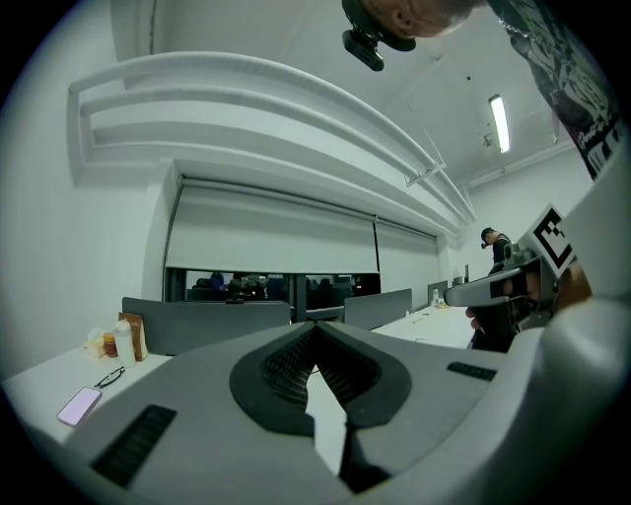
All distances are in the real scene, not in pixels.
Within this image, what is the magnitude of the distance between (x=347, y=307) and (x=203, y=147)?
1.338m

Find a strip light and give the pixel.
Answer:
(500, 122)

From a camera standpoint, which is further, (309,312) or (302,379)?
(309,312)

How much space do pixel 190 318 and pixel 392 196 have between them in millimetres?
1869

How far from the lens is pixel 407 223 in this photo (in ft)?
5.573

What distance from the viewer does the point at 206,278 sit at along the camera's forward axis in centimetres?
88.7

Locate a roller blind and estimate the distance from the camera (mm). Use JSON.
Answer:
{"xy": [272, 232], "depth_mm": 1025}

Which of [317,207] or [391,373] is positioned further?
[317,207]

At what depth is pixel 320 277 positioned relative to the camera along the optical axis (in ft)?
3.908

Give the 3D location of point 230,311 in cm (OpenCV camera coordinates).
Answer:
(-35.5, 25.7, 57.4)

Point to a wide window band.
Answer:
[265,285]

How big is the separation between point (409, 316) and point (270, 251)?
127.3 centimetres

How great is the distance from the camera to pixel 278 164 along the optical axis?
0.912 meters

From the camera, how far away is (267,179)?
3.053 feet

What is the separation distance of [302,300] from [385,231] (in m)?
1.190

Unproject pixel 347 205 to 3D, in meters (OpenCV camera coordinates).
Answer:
(0.322, -0.425, 1.315)

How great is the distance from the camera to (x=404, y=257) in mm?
1676

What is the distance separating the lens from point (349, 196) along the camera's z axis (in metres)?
1.173

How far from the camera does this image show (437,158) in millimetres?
1998

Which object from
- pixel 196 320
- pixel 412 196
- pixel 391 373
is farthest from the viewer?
pixel 412 196
